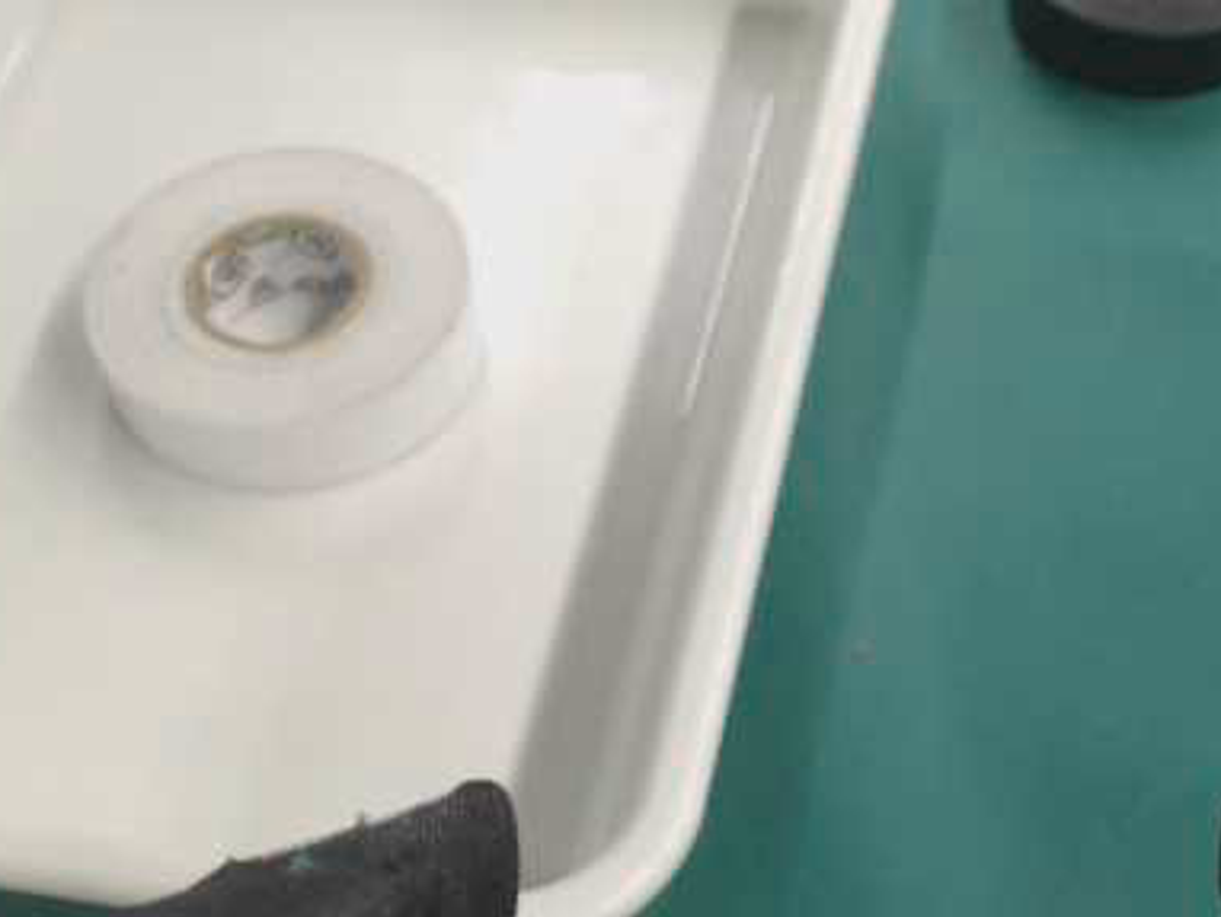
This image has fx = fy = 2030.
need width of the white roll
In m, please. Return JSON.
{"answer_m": 0.073}
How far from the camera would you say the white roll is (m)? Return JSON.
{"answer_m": 0.412}
